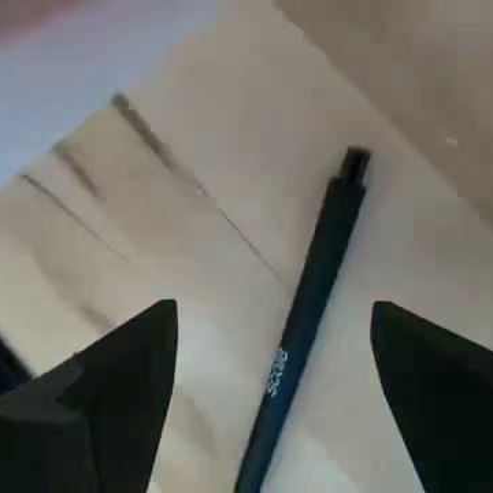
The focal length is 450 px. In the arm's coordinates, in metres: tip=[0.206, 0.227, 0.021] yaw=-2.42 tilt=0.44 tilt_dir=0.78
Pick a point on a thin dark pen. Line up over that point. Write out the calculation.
Thin dark pen: pixel (306, 330)
Where the gripper would land: (312, 278)
Gap right in the picture ≈ 0.000 m
Gap up in the picture ≈ -0.018 m
Picture right, in the arm's axes = (cos(yaw), sin(yaw)) = (cos(-2.42), sin(-2.42)) = (-0.751, -0.661)
Picture up, in the arm's axes = (-sin(yaw), cos(yaw)) = (0.661, -0.751)
Move = gap right × picture right + gap up × picture up = 0.000 × (-0.751, -0.661) + (-0.018) × (0.661, -0.751) = (-0.012, 0.014) m
New position = tip + move = (0.206, 0.227) + (-0.012, 0.014) = (0.194, 0.241) m
Distance to move = √((-0.012)² + 0.014²) = 0.018 m
Lined up before moving (within 0.02 m)? 0.018 < 0.02, so yes
